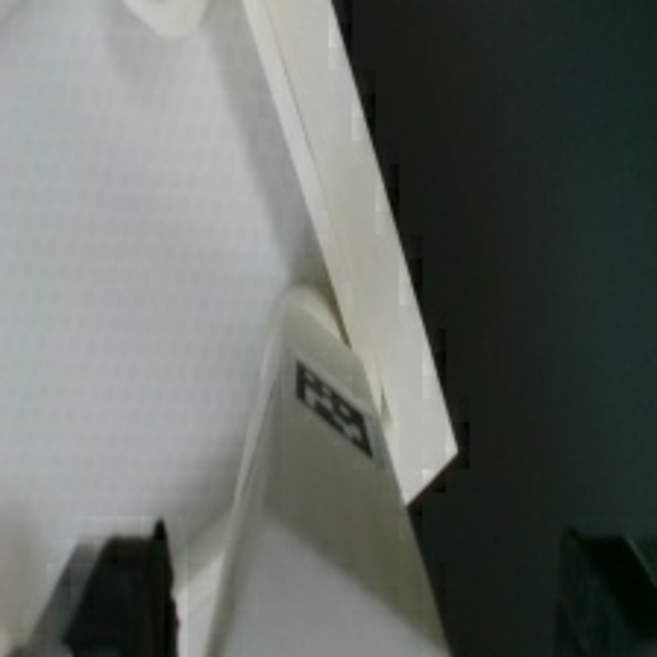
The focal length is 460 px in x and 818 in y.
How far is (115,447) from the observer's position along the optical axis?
0.198m

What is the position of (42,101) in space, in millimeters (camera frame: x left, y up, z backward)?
(112, 48, -179)

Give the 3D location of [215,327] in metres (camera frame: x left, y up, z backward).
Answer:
(0.050, -0.001, -0.197)

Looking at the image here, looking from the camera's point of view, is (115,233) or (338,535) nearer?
(338,535)

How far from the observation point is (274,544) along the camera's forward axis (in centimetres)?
6.6

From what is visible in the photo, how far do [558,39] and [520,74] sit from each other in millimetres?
18

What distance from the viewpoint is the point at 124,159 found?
0.185 meters

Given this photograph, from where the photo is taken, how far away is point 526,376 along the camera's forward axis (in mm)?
215

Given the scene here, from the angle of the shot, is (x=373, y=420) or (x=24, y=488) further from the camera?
(x=24, y=488)

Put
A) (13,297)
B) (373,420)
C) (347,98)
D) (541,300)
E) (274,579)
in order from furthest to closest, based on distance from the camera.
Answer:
(541,300) → (13,297) → (347,98) → (373,420) → (274,579)

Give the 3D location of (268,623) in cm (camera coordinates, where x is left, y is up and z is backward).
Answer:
(0.9, -2.4, -6.6)

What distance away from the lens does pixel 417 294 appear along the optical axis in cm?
20.5

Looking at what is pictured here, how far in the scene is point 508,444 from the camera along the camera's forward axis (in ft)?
0.717

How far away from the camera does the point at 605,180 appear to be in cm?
20.8

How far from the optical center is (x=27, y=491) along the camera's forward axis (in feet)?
0.646

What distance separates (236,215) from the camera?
192 millimetres

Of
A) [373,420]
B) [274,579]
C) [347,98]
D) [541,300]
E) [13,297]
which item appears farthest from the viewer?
[541,300]

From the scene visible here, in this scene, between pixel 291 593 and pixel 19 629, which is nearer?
pixel 291 593

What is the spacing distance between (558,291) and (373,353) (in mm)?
95

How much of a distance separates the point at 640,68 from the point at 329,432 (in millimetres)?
186

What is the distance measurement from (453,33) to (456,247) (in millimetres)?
51

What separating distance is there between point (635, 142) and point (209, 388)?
19.8cm

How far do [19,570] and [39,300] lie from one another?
6.9 centimetres
